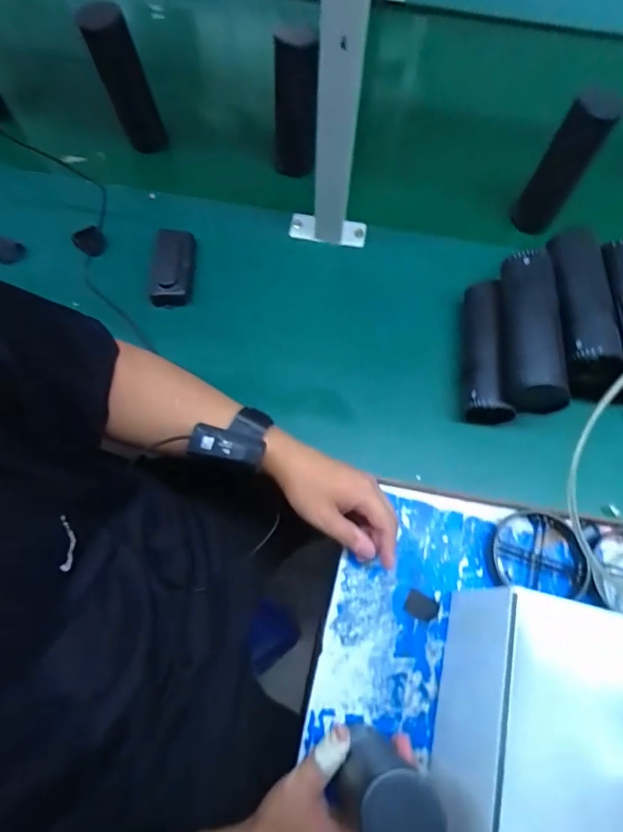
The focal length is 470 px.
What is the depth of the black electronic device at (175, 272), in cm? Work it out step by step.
Edge pixels: (176, 230), (168, 307)
Real span ≈ 9.7 cm
Span in the image = √((176 - 168)² + (307 - 230)²) = 77 px
Distance from the camera = focal length × real span / span in the image = 470 × 9.7 / 77 = 59.2 cm
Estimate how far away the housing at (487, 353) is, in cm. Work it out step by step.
Edge pixels: (471, 285), (490, 425)
Real span ≈ 16.4 cm
Span in the image = √((490 - 471)² + (425 - 285)²) = 141 px
Distance from the camera = focal length × real span / span in the image = 470 × 16.4 / 141 = 54.7 cm
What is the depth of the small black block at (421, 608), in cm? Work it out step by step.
Edge pixels: (405, 599), (438, 615)
Real span ≈ 3.7 cm
Span in the image = √((438 - 405)² + (615 - 599)²) = 37 px
Distance from the camera = focal length × real span / span in the image = 470 × 3.7 / 37 = 47.0 cm
